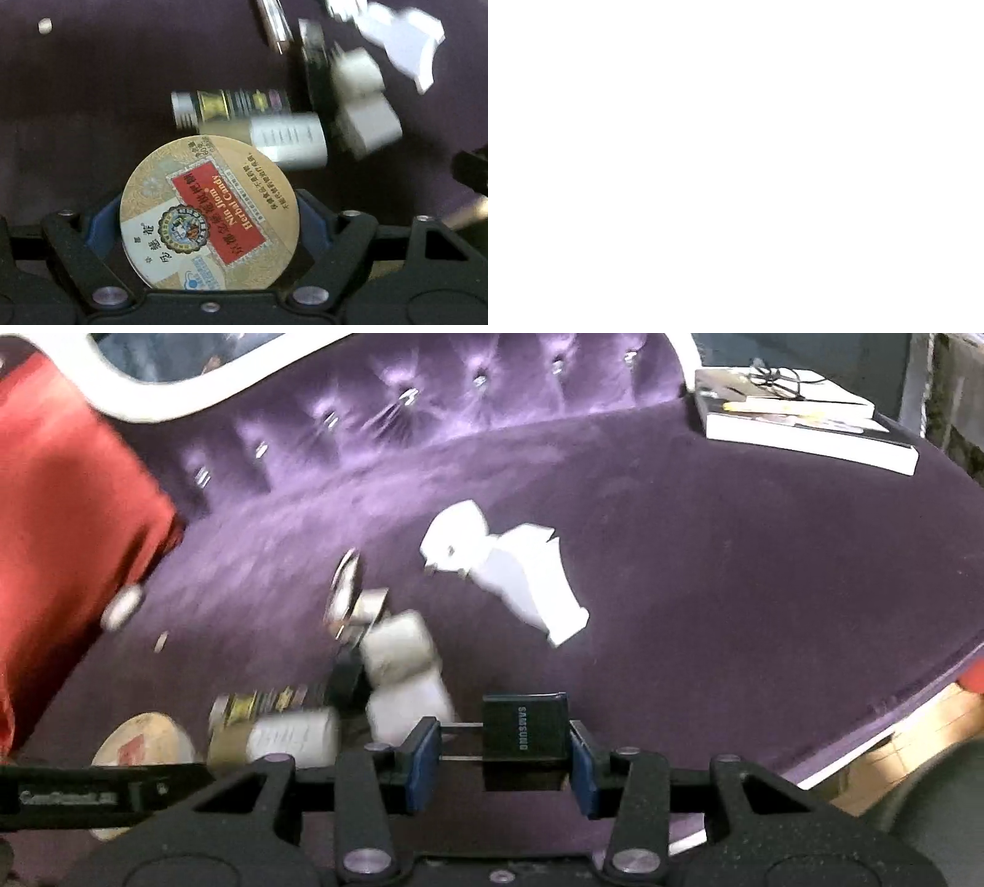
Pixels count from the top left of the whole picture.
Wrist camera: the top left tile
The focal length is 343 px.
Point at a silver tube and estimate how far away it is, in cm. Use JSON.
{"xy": [273, 13], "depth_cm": 27.1}
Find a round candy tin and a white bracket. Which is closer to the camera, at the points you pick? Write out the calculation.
Round candy tin: pixel (209, 211), depth ≈ 12.1 cm
White bracket: pixel (405, 43), depth ≈ 26.4 cm
Comparison: 12.1 < 26.4
Answer: round candy tin
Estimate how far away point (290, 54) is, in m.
0.268
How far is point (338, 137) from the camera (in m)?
0.233
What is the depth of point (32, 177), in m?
0.193
